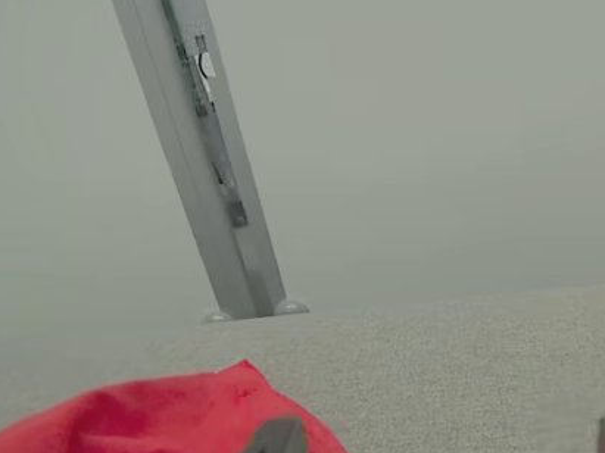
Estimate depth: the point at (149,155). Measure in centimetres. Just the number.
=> 75.2
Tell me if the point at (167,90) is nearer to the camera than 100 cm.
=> Yes.
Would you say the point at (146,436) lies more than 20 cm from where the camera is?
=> Yes.
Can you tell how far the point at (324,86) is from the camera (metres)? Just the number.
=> 0.700
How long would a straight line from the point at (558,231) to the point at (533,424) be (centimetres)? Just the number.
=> 43.8
